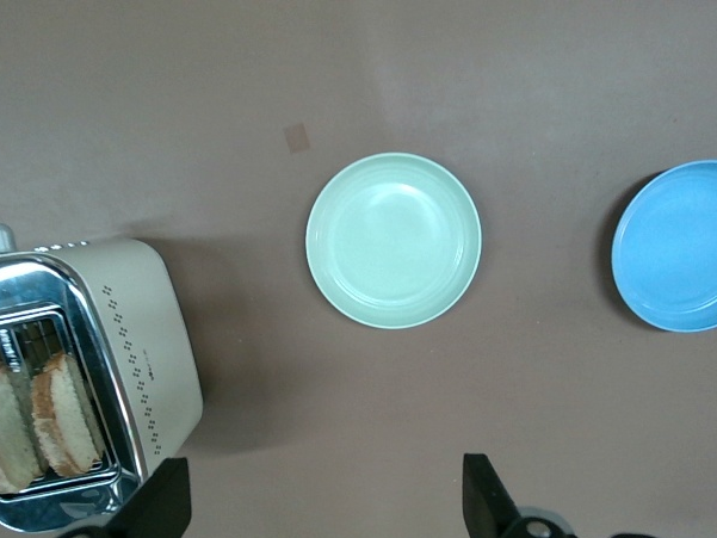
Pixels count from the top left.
Suppose a robot must pull the toaster, not push it, so it lines up with the image centre. Which side of the toaster should the gripper hold, right or left? right
If the gripper was sweeping leftward in the camera view to line up with the toaster and stopped now, which describes its error, stopped short or overshot? stopped short
